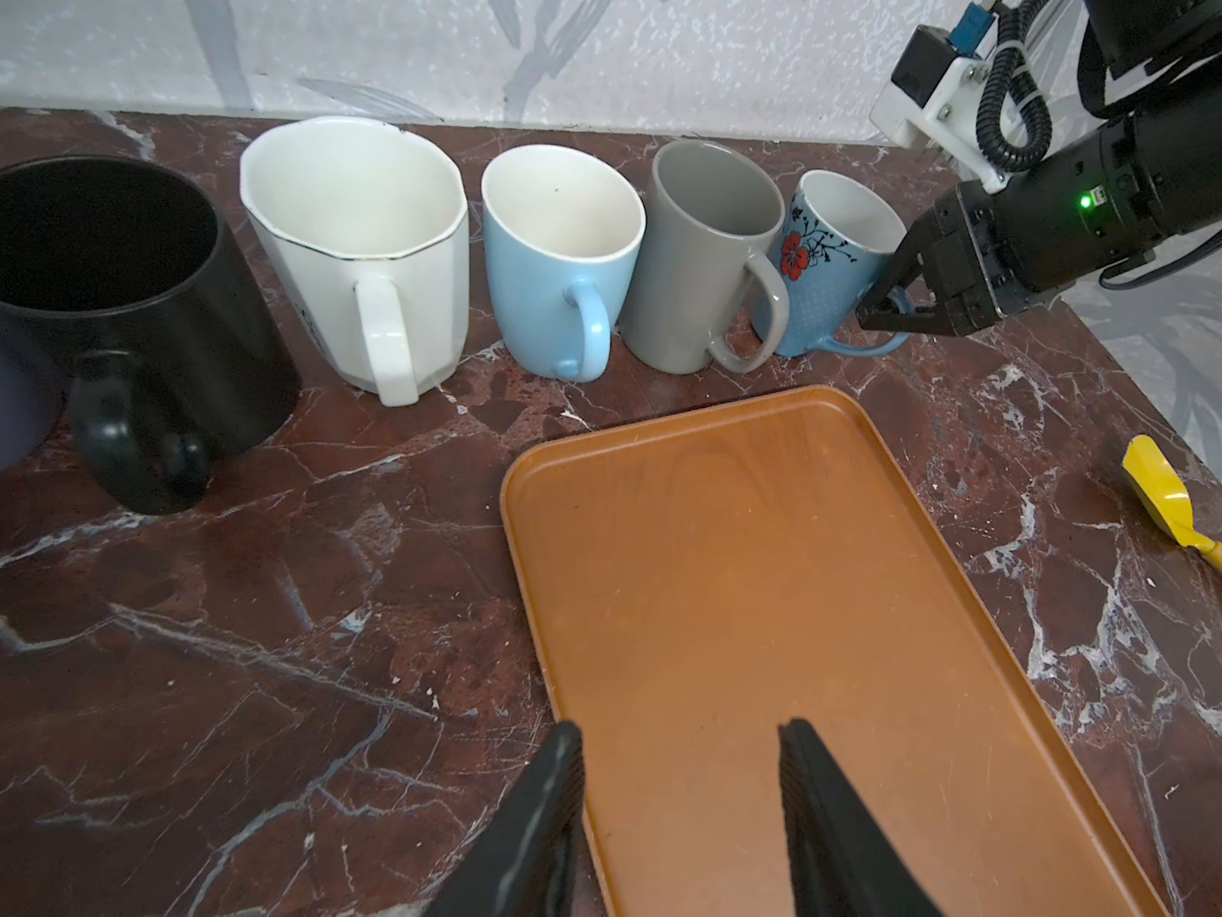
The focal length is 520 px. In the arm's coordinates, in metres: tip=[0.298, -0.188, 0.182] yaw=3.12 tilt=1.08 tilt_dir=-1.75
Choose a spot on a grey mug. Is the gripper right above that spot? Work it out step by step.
Grey mug: at (697, 254)
Spot straight below the gripper: (570, 797)
Gap right in the picture ≈ 0.033 m
Gap up in the picture ≈ 0.236 m
Picture right, in the arm's axes = (cos(yaw), sin(yaw)) = (cos(3.12), sin(3.12)) = (-1.000, 0.022)
Picture up, in the arm's axes = (-sin(yaw), cos(yaw)) = (-0.022, -1.000)
Move = gap right · picture right + gap up · picture up = 0.033 · (-1.000, 0.022) + 0.236 · (-0.022, -1.000) = (-0.038, -0.235) m
New position = tip + move = (0.298, -0.188) + (-0.038, -0.235) = (0.260, -0.423) m
Length of the move = √((-0.038)² + (-0.235)²) = 0.238 m
Lined up (within 0.02 m)? 0.238 ≥ 0.02, so no
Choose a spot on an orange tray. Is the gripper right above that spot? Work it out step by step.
Orange tray: at (745, 556)
Spot straight below the gripper: (570, 797)
Gap right in the picture ≈ 0.092 m
Gap up in the picture ≈ 0.116 m
Picture right, in the arm's axes = (cos(yaw), sin(yaw)) = (cos(3.12), sin(3.12)) = (-1.000, 0.022)
Picture up, in the arm's axes = (-sin(yaw), cos(yaw)) = (-0.022, -1.000)
Move = gap right · picture right + gap up · picture up = 0.092 · (-1.000, 0.022) + 0.116 · (-0.022, -1.000) = (-0.095, -0.114) m
New position = tip + move = (0.298, -0.188) + (-0.095, -0.114) = (0.203, -0.302) m
Length of the move = √((-0.095)² + (-0.114)²) = 0.148 m
Lined up (within 0.02 m)? 0.148 ≥ 0.02, so no
